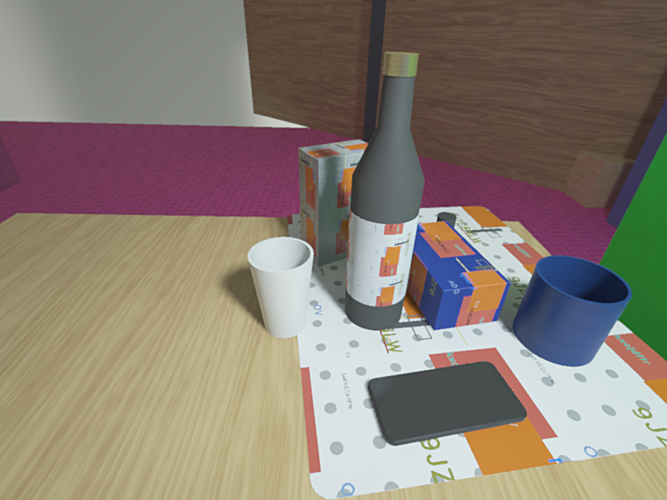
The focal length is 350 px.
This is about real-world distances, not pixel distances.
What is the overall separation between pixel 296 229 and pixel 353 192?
30.0cm

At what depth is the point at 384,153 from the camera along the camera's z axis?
0.338 m

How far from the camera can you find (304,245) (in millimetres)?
411

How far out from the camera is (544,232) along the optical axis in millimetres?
2448

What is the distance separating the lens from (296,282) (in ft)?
1.241

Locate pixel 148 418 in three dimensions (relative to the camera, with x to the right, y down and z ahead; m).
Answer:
(-0.176, 0.161, 0.337)

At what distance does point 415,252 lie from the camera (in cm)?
47.8

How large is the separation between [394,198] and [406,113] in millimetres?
79

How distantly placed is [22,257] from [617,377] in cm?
83.1

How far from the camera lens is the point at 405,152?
339 mm

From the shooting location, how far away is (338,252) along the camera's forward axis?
1.847 feet

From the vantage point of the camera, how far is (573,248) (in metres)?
2.278

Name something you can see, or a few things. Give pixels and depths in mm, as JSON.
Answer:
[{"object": "mug", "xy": [565, 316], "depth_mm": 373}, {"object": "box", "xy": [327, 197], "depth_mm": 499}, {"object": "phone", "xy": [443, 402], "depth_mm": 349}, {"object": "cup", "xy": [282, 286], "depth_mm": 374}]

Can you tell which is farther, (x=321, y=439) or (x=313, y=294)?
(x=313, y=294)

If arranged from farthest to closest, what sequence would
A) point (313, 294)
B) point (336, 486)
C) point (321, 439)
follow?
point (313, 294) → point (321, 439) → point (336, 486)

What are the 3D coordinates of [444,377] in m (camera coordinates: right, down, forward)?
(0.118, 0.135, 0.374)

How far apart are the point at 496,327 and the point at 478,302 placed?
0.050m
